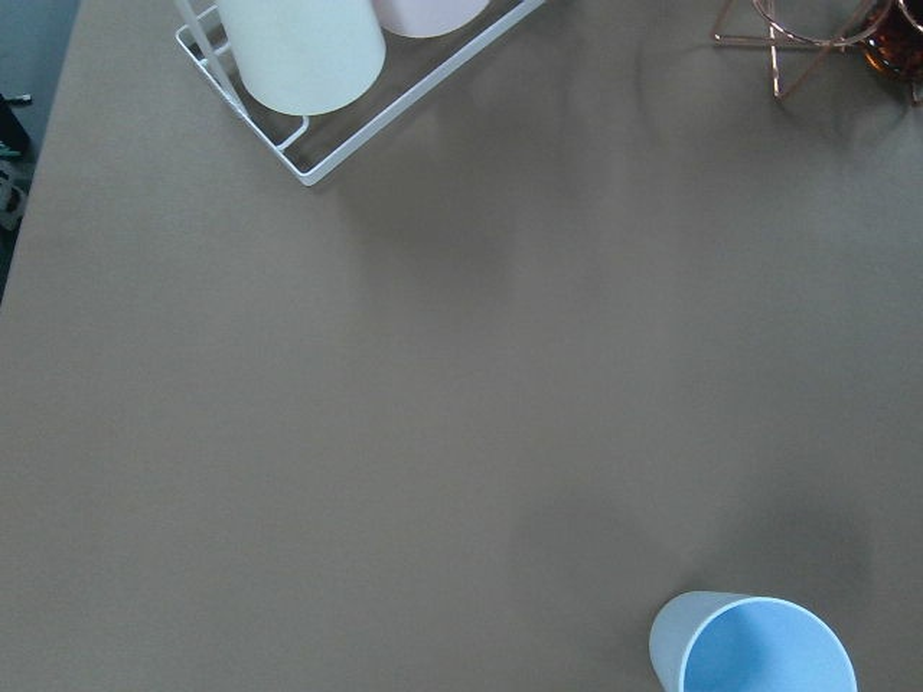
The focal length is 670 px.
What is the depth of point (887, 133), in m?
0.423
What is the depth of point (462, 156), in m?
0.419
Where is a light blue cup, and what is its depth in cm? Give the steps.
Location: (716, 642)
Edge pixels: (649, 641), (838, 641)
Apparent size = 838 - 649 = 189 px
Actual size ~ 9.3 cm
Distance from the camera = focal length * actual size / apparent size = 670 * 9.3 / 189 = 33.0 cm
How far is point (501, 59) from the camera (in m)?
0.432
